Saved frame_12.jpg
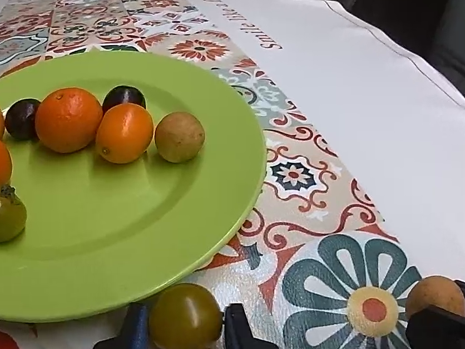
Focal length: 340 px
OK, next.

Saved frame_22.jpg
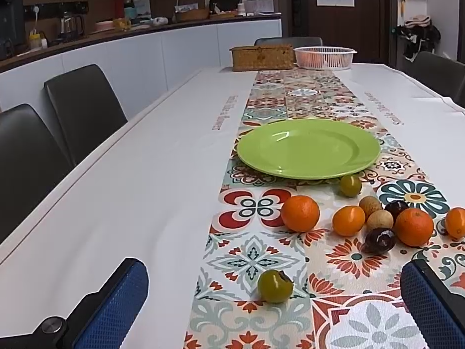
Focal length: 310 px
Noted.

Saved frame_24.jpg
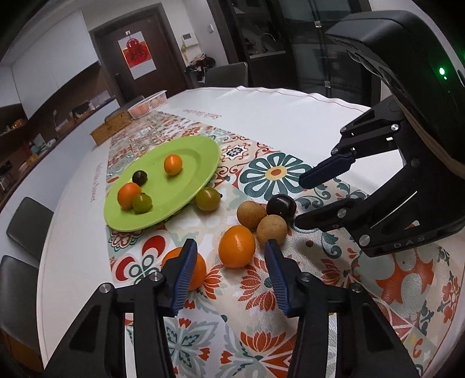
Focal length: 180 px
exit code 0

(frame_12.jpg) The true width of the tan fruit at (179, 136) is 2.7 cm.
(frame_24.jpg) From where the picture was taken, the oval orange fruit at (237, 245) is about 14.0 cm away.
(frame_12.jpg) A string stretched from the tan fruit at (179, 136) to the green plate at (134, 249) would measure 6.5 cm.
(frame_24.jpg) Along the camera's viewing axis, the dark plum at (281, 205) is 16.0 cm out.
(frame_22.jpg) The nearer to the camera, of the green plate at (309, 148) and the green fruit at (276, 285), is the green fruit.
